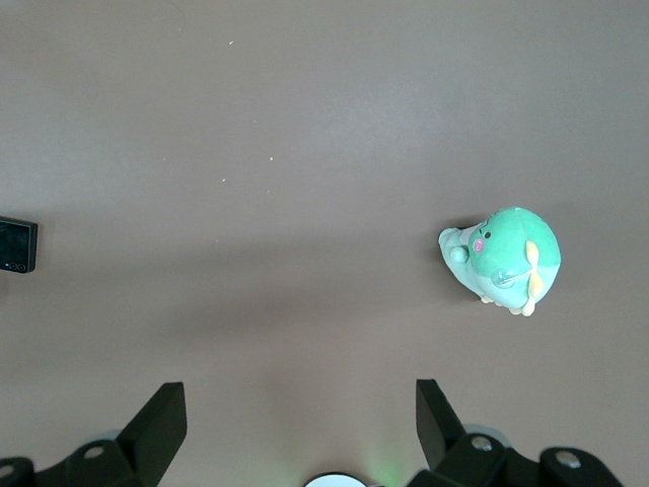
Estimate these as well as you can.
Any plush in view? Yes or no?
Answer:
Yes
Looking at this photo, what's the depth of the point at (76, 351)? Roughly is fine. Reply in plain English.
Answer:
The camera depth at the point at (76, 351) is 673 mm.
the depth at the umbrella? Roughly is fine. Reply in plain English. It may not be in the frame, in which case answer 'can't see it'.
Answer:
can't see it
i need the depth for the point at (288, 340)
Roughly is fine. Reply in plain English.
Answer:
The camera depth at the point at (288, 340) is 661 mm.
